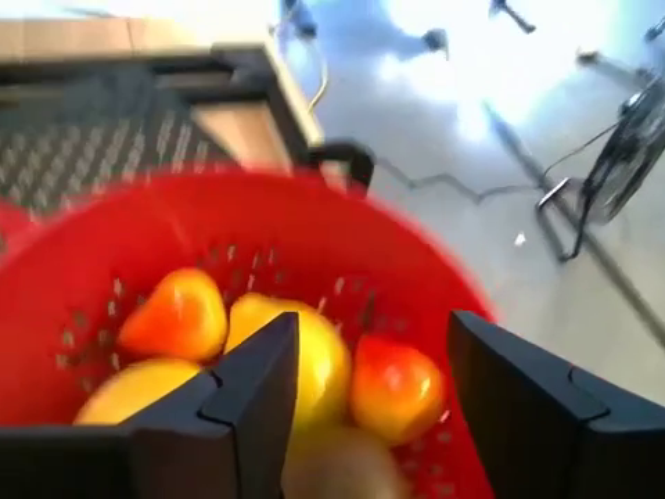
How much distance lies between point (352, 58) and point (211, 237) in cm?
213.6

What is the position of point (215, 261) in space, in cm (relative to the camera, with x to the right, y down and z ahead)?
(-4.4, 0.4, 16.8)

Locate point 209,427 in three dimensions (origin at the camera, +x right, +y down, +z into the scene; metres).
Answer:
(-0.015, 0.022, 0.056)

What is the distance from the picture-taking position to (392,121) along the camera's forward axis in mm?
1877

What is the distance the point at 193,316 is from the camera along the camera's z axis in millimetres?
145

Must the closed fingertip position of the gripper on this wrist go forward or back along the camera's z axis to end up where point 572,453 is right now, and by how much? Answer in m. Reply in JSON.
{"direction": "back", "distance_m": 0.050}

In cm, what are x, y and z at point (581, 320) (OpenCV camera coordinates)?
(81.3, 23.3, 144.7)

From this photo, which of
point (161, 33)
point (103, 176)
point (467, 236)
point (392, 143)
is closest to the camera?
point (103, 176)

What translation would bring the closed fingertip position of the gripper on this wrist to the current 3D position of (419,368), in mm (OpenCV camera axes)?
(14, 17, 25)

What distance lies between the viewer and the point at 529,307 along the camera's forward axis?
144.1 centimetres

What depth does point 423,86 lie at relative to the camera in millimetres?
2064

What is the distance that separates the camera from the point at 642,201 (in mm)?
1855

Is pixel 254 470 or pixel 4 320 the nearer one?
pixel 254 470

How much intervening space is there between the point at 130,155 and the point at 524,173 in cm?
183.7

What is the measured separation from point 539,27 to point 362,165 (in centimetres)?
277.7

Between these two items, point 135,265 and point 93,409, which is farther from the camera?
point 135,265

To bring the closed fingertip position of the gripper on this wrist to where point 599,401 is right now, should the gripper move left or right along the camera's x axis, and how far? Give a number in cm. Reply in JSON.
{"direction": "right", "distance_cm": 2.5}

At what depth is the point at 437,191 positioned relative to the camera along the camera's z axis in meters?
1.679

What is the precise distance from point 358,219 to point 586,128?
2345mm

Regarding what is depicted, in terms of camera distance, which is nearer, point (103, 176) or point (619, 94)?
point (103, 176)

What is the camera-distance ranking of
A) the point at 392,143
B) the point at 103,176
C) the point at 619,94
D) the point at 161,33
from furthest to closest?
the point at 619,94, the point at 392,143, the point at 161,33, the point at 103,176

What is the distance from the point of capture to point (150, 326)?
0.144 m

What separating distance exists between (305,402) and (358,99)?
6.322 ft

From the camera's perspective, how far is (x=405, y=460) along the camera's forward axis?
13.6 centimetres

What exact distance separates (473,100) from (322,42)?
2.519 feet

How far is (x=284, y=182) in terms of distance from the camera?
15.4 centimetres

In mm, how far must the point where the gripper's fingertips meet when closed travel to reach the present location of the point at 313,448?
41
